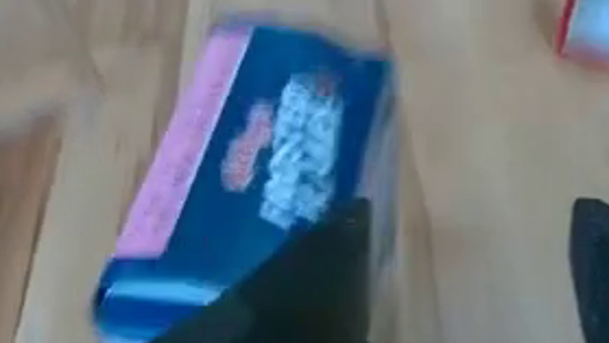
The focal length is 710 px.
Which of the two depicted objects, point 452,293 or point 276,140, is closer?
point 276,140

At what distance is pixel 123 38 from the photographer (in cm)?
33.3

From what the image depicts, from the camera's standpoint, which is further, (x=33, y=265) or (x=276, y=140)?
(x=33, y=265)

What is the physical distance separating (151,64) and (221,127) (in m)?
0.198

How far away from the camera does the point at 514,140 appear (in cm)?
27.8

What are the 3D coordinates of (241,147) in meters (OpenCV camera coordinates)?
(-0.011, -0.005, 0.131)

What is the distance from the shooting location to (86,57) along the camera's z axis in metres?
0.302

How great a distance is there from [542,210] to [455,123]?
0.052m

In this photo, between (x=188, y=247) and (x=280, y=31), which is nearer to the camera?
(x=188, y=247)

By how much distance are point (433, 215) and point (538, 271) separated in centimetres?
4.3

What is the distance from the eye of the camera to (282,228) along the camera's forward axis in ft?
0.392

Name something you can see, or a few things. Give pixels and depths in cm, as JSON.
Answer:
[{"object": "box", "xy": [249, 184], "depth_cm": 12.5}]

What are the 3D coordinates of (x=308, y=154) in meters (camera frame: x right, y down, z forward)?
(0.001, -0.003, 0.130)

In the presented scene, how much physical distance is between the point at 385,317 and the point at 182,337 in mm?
183

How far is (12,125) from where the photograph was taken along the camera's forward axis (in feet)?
1.012

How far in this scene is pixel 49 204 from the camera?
28.4 centimetres

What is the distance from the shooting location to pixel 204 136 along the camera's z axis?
134mm

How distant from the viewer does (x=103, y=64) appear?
0.325 meters
